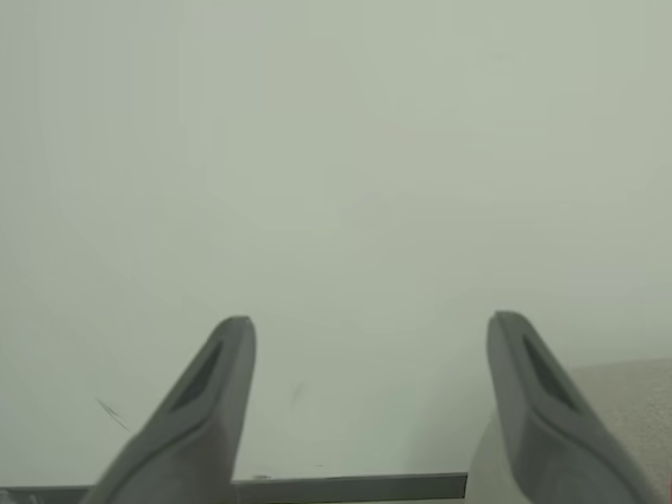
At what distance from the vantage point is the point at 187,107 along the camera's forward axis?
69.1cm

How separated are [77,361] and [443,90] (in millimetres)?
586

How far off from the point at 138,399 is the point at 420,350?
0.406 m

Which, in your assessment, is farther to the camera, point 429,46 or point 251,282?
point 251,282

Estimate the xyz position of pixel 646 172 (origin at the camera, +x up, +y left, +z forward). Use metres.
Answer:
(0.086, -0.345, 0.676)

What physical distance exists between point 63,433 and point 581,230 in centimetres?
76.7

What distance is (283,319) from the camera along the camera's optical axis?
2.522ft

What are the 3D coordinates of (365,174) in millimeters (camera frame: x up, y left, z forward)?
(86, -34, 700)

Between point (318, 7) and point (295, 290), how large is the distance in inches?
12.32

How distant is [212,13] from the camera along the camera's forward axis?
2.166 ft

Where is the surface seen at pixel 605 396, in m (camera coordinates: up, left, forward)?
(-0.121, -0.228, 0.481)

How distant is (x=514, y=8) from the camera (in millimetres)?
636

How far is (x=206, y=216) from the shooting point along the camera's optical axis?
0.729m

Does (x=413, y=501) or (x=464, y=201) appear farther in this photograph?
(x=413, y=501)

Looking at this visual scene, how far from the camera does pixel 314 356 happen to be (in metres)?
0.786

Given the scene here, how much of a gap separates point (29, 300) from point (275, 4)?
479 millimetres

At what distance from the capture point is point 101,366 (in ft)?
2.648

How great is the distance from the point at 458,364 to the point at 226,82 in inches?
17.51

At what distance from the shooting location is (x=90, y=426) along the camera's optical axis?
0.843 m

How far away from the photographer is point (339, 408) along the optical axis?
2.672ft

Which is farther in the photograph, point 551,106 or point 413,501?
point 413,501
